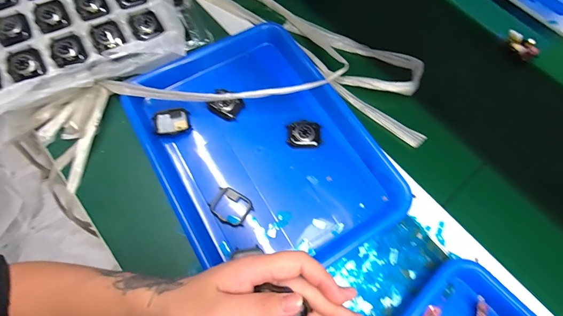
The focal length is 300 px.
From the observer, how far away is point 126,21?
391 mm

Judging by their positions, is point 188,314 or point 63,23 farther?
point 63,23

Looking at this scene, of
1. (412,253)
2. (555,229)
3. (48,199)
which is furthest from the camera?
(48,199)

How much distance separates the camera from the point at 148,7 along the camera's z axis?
0.400m

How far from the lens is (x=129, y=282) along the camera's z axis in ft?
0.844

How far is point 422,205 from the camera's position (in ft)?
1.234

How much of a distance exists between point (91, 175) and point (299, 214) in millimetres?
267

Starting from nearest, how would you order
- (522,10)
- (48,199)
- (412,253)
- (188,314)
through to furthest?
(188,314)
(412,253)
(522,10)
(48,199)

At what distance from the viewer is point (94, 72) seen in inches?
14.97

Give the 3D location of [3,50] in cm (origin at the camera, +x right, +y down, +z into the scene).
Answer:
(-33.4, -12.9, 35.9)

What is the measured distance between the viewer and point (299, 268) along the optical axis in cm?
23.0

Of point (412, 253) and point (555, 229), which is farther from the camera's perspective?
point (555, 229)

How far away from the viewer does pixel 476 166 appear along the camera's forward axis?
400 mm

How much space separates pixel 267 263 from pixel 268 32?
1.106 ft

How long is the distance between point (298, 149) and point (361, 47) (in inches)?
7.94

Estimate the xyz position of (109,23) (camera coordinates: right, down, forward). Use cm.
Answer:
(-22.2, -17.4, 38.6)

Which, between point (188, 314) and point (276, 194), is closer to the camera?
point (188, 314)

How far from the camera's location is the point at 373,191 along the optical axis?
37.6cm

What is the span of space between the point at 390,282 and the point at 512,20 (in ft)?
1.628

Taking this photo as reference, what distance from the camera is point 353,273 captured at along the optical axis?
0.343 metres

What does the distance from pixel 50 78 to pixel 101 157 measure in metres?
0.108

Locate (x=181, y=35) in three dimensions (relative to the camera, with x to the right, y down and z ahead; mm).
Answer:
(-134, -164, 399)

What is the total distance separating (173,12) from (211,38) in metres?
0.059
